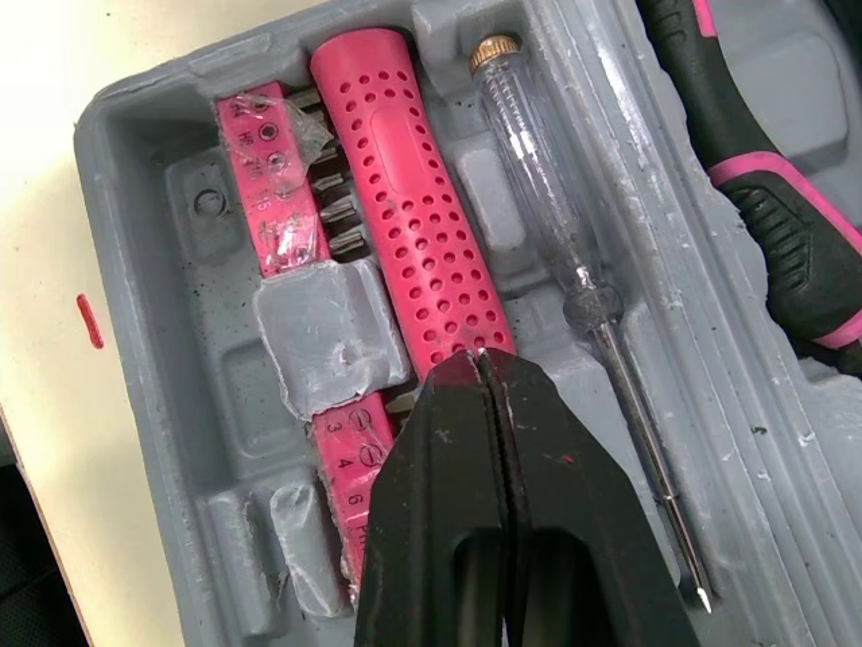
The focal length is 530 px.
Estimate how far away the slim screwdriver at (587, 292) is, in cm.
11.2
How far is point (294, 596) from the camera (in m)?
0.116
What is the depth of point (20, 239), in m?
0.146
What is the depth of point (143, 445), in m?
0.111
